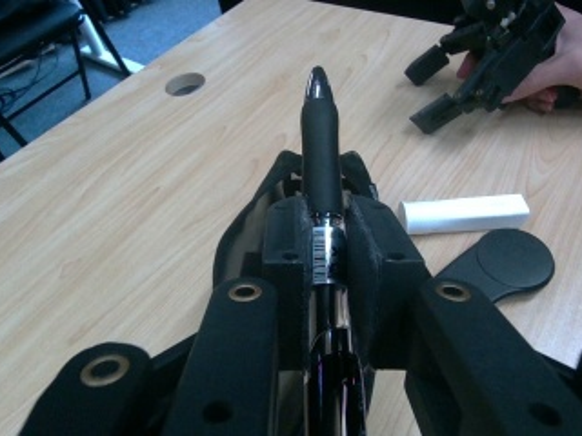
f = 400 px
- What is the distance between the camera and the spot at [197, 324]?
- 27.6 centimeters
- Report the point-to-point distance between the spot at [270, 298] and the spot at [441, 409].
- 3.5 centimeters
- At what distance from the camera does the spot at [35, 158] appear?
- 42.1 centimeters
